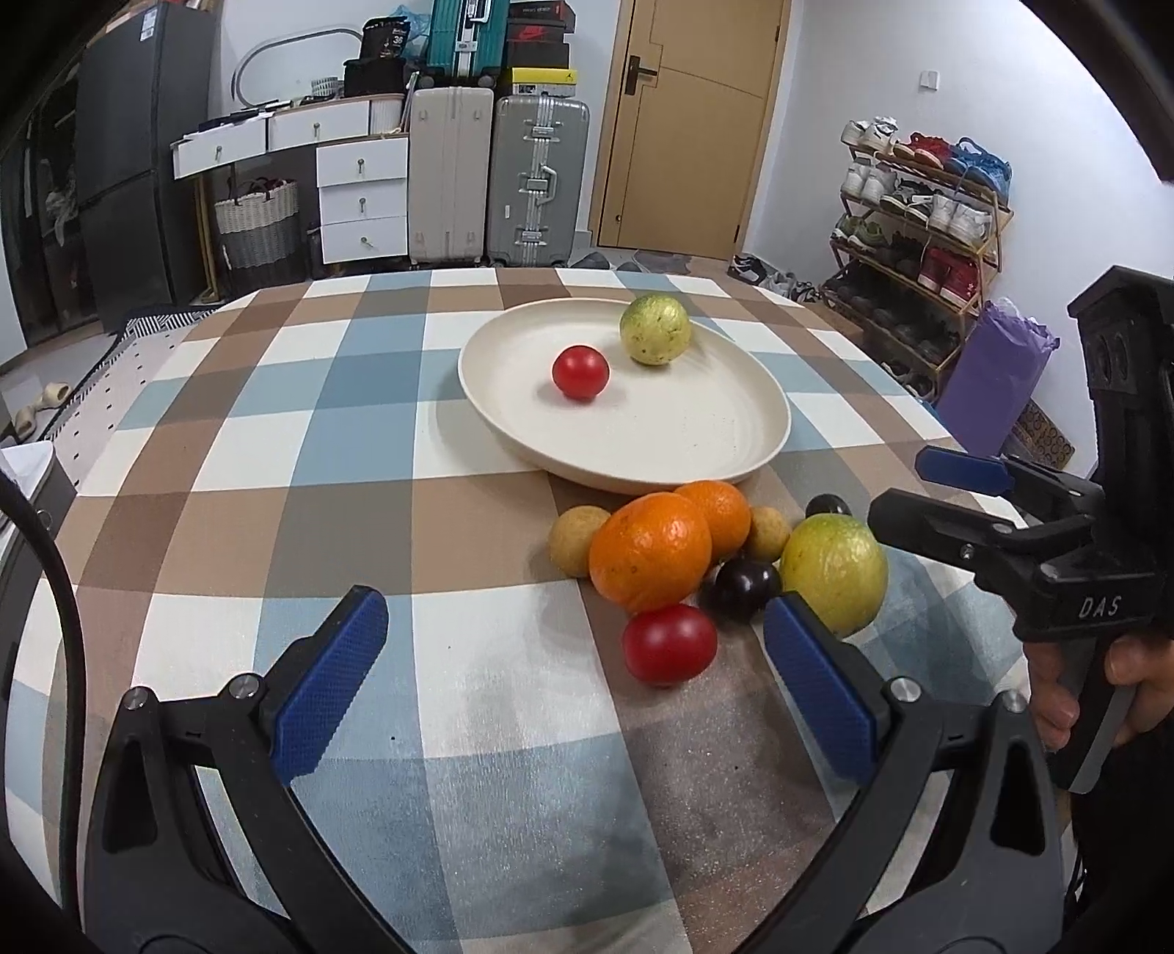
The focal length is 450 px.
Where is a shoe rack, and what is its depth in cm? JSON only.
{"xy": [924, 219], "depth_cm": 113.7}
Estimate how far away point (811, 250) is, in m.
2.066
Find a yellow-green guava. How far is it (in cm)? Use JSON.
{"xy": [654, 329], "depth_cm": 33.1}
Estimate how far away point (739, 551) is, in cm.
21.3
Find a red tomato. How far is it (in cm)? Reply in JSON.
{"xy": [580, 372], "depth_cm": 29.5}
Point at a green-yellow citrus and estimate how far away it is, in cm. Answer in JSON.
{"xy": [833, 573], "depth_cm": 15.1}
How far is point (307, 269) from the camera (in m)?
1.665
